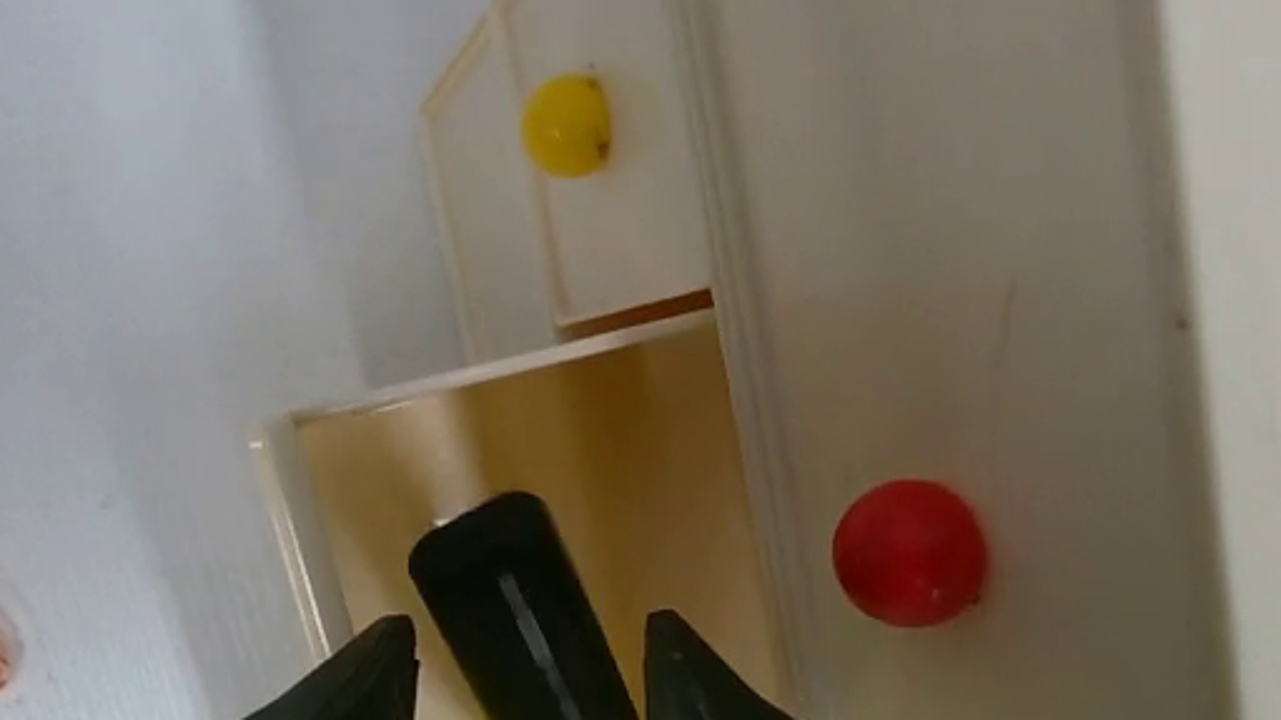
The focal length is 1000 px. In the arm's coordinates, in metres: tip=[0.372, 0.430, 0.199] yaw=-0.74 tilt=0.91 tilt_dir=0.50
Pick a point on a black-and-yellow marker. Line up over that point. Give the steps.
Black-and-yellow marker: pixel (522, 651)
Spot straight below the gripper: (492, 620)
Error right in the image ≈ 0.005 m
Error up in the image ≈ -0.006 m
Image right, in the arm's axes = (cos(yaw), sin(yaw)) = (cos(-0.74), sin(-0.74)) = (0.738, -0.674)
Image up, in the arm's axes = (-sin(yaw), cos(yaw)) = (0.674, 0.738)
Move = error right × image right + error up × image up = 0.005 × (0.738, -0.674) + (-0.006) × (0.674, 0.738) = (0.000, -0.008) m
Target = tip + move = (0.372, 0.430) + (0.000, -0.008) = (0.372, 0.422) m
Length of the move = √(0.000² + (-0.008)²) = 0.008 m
Lined up before moving (within 0.02 m)? 0.008 < 0.02, so yes
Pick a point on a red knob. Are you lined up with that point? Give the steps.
Red knob: pixel (911, 550)
Spot straight below the gripper: (492, 620)
Error right in the image ≈ 0.034 m
Error up in the image ≈ 0.013 m
Image right, in the arm's axes = (cos(yaw), sin(yaw)) = (cos(-0.74), sin(-0.74)) = (0.738, -0.674)
Image up, in the arm's axes = (-sin(yaw), cos(yaw)) = (0.674, 0.738)
Move = error right × image right + error up × image up = 0.034 × (0.738, -0.674) + 0.013 × (0.674, 0.738) = (0.034, -0.013) m
Target = tip + move = (0.372, 0.430) + (0.034, -0.013) = (0.406, 0.417) m
Length of the move = √(0.034² + (-0.013)²) = 0.036 m
Lined up (within 0.02 m)? 0.036 ≥ 0.02, so no
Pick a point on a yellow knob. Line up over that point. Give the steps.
Yellow knob: pixel (565, 124)
Spot straight below the gripper: (492, 620)
Error right in the image ≈ 0.020 m
Error up in the image ≈ 0.090 m
Image right, in the arm's axes = (cos(yaw), sin(yaw)) = (cos(-0.74), sin(-0.74)) = (0.738, -0.674)
Image up, in the arm's axes = (-sin(yaw), cos(yaw)) = (0.674, 0.738)
Move = error right × image right + error up × image up = 0.020 × (0.738, -0.674) + 0.090 × (0.674, 0.738) = (0.075, 0.053) m
Target = tip + move = (0.372, 0.430) + (0.075, 0.053) = (0.447, 0.483) m
Length of the move = √(0.075² + 0.053²) = 0.092 m
Lined up before moving (within 0.02 m)? 0.092 ≥ 0.02, so no
